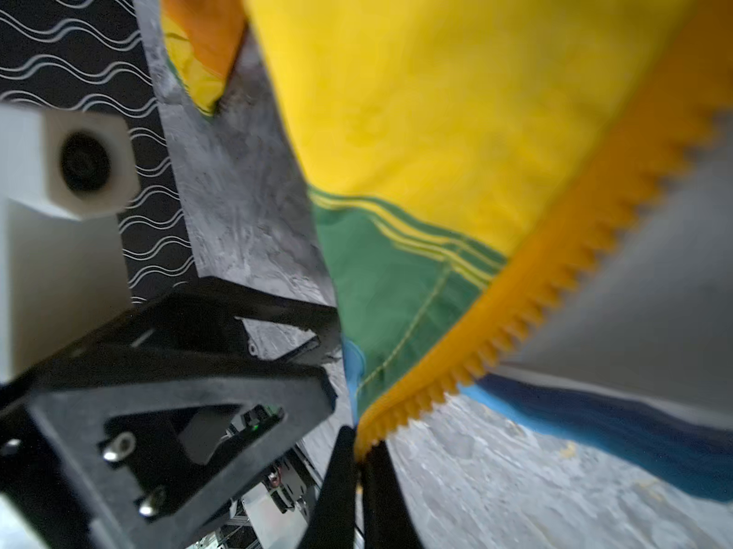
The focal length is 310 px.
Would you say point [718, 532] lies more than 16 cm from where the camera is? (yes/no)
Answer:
No.
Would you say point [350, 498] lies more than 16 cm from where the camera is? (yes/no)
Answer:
No.
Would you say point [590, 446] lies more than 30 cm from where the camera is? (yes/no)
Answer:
No.
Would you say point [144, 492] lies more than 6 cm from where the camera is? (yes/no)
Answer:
Yes.
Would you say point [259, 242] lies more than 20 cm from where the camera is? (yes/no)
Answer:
Yes.
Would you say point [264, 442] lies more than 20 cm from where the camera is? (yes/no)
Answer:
No.
